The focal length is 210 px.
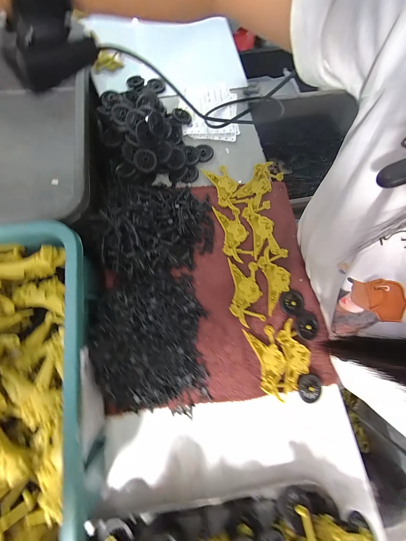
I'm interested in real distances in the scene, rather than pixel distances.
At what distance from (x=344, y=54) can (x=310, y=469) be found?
1.482ft

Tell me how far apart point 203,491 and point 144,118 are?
538 millimetres

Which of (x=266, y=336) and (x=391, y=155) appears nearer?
(x=391, y=155)

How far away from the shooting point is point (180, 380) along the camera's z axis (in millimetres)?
284

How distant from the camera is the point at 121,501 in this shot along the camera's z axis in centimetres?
26.4

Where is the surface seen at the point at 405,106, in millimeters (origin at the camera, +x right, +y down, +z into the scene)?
(130, -105, 133)

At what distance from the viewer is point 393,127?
0.466 feet

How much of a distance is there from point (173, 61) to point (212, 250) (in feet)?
1.25

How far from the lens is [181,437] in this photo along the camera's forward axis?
0.29 m

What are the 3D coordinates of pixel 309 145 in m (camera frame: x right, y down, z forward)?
(0.350, -0.411, 0.683)

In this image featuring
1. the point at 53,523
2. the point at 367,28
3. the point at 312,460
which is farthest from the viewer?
the point at 312,460

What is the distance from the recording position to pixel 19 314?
27.0cm

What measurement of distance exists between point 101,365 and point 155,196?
25.6 centimetres

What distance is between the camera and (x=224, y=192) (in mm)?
371

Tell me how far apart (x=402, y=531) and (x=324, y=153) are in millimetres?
1188

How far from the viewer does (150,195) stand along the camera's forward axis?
13.21 inches

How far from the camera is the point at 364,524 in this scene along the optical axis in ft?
0.81

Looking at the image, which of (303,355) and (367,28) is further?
(303,355)

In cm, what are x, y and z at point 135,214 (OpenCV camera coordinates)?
(-9.6, -7.9, 29.5)

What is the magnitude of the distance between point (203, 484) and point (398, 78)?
1.435ft

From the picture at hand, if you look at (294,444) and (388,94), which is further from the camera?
(294,444)

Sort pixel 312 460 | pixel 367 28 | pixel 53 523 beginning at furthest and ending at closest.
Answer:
pixel 312 460, pixel 53 523, pixel 367 28

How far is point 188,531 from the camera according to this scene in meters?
0.24
